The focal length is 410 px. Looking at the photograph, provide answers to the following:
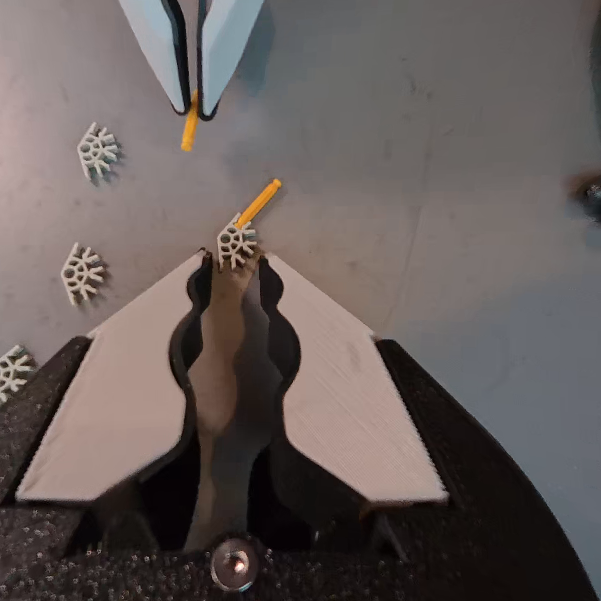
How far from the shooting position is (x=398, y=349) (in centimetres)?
9.8

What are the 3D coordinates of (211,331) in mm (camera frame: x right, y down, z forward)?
(-33, 11, 146)

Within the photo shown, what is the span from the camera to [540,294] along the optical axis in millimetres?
174

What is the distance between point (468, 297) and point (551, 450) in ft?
0.198

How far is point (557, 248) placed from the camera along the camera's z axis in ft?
0.589

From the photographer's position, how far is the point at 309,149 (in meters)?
0.169

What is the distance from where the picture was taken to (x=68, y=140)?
151 mm

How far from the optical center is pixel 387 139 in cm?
17.7

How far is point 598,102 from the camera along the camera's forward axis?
199 mm

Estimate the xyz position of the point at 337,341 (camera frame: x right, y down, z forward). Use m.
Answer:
(0.008, 0.010, 0.098)

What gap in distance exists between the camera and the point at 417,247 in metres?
0.169

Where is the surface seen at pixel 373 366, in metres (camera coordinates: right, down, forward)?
(0.015, 0.014, 0.092)

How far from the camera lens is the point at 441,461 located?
2.89 inches

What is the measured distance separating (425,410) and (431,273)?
94 mm
